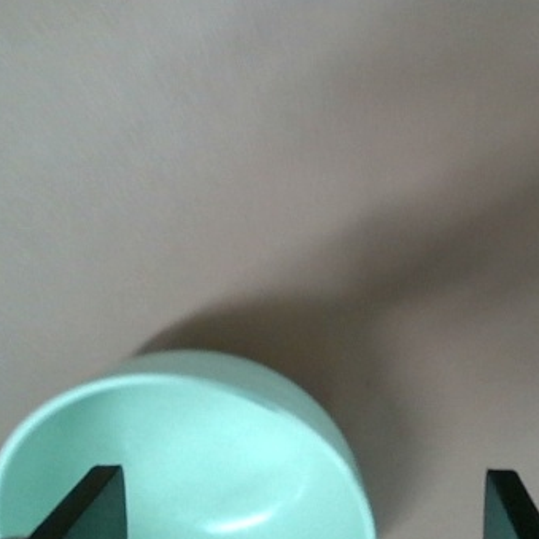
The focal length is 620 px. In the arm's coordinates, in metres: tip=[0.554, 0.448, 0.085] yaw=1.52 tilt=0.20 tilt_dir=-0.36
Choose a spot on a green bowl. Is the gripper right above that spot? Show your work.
Green bowl: at (255, 535)
Spot straight below the gripper: (335, 342)
Gap right in the image ≈ -0.034 m
Gap up in the image ≈ -0.080 m
Image right, in the arm's axes = (cos(yaw), sin(yaw)) = (cos(1.52), sin(1.52)) = (0.051, 0.999)
Image up, in the arm's axes = (-sin(yaw), cos(yaw)) = (-0.999, 0.051)
Move = gap right × image right + gap up × image up = -0.034 × (0.051, 0.999) + (-0.080) × (-0.999, 0.051) = (0.078, -0.038) m
New position = tip + move = (0.554, 0.448) + (0.078, -0.038) = (0.632, 0.410) m
Length of the move = √(0.078² + (-0.038)²) = 0.087 m
Lined up (within 0.02 m)? 0.087 ≥ 0.02, so no
